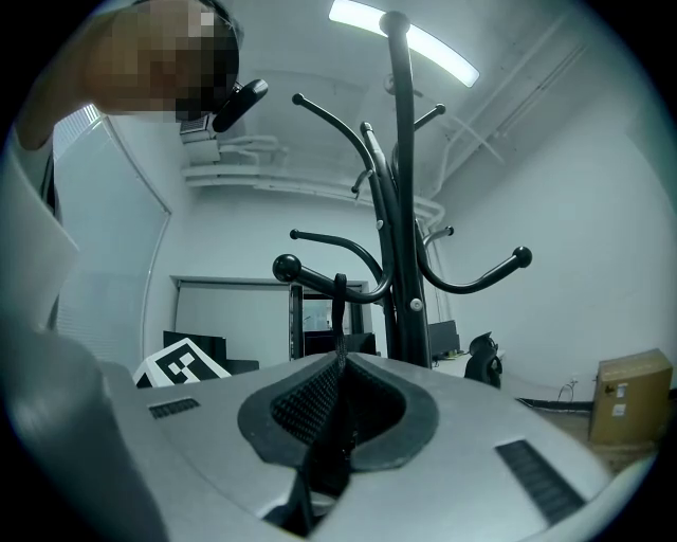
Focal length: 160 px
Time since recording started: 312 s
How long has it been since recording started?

312 s

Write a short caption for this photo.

Fisheye view of a black coat rack

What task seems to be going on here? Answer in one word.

Hanging

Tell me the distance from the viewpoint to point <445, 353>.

1.74 m from the camera.

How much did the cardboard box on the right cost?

The photo can't show what the box cost.

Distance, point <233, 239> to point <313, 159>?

My estimate is 1.56 m.

